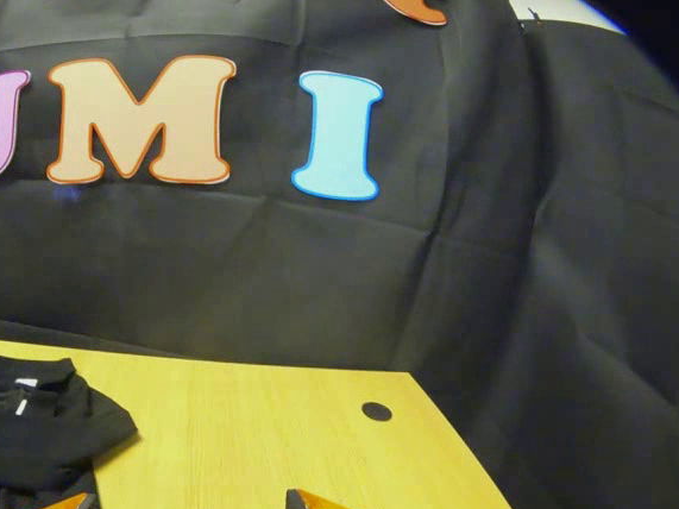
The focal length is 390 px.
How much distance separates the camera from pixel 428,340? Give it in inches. 32.3 in
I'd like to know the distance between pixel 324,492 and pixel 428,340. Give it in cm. 49.9 cm
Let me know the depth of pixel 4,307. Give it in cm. 59.3 cm
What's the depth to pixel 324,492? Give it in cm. 37.2 cm
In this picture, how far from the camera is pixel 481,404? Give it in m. 0.886 m
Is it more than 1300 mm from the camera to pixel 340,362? no
